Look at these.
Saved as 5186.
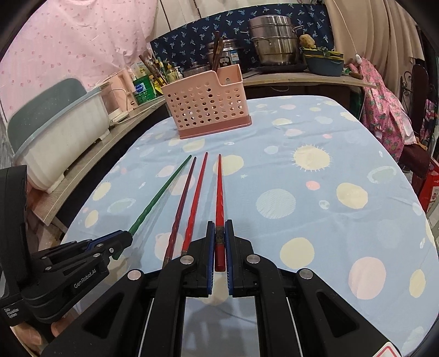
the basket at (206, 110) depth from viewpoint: 0.36 m.
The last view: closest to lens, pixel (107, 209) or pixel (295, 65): Pixel (107, 209).
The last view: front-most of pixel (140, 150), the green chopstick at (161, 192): The green chopstick at (161, 192).
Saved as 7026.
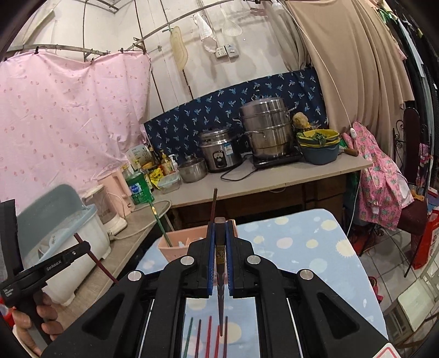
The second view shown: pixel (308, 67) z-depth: 0.91 m.
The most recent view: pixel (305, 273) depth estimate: 0.06 m.
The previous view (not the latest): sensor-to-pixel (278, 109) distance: 0.41 m.
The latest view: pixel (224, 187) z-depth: 0.85 m.
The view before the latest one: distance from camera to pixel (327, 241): 0.14 m.
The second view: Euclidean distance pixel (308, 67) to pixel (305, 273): 1.39 m.
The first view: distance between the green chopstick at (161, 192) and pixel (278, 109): 0.37 m.
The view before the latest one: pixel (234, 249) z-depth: 0.08 m.
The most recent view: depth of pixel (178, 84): 1.22 m.
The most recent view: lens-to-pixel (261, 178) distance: 0.83 m.
